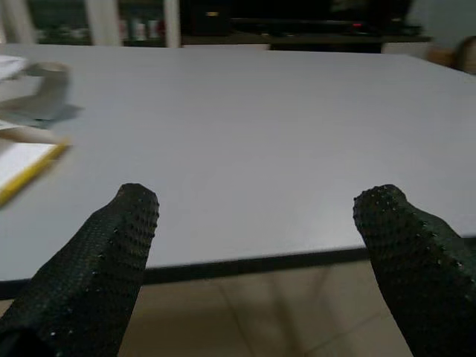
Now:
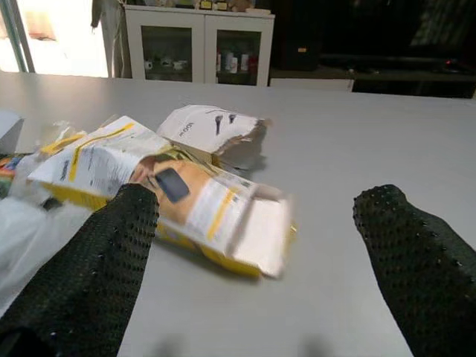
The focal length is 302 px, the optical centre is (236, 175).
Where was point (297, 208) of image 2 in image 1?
[77, 147]
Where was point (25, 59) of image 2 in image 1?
out of view
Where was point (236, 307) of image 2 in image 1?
out of view
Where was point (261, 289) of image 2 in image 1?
out of view
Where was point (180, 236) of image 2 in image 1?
out of view
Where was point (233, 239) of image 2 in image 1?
out of view
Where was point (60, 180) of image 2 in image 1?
out of view
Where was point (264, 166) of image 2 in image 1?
[75, 114]
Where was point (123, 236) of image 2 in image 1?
on the gripper
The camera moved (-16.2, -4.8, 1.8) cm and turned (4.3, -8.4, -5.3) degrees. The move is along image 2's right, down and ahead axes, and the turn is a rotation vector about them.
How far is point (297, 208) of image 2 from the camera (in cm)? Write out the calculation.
In image 1: (77, 147)
Lens distortion: small
With the camera's turn undone = (77, 147) rotated by (-4.3, 8.4, 5.3) degrees = (132, 159)
Parallax in x = 132 - 297 = -165 px
Pixels from centre = 132 - 236 = -104 px
Depth = (focal length * move right - pixels from centre * move ahead) / parallax = (302 * (-16.2) - (-104) * 1.8) / (-165) = (-4892.4 - (-187.2)) / (-165) = -4705.2 / (-165) = 28.5 cm
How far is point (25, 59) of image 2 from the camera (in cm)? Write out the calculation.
In image 1: out of view, so can't triangulate
Depth: about 148.2 cm
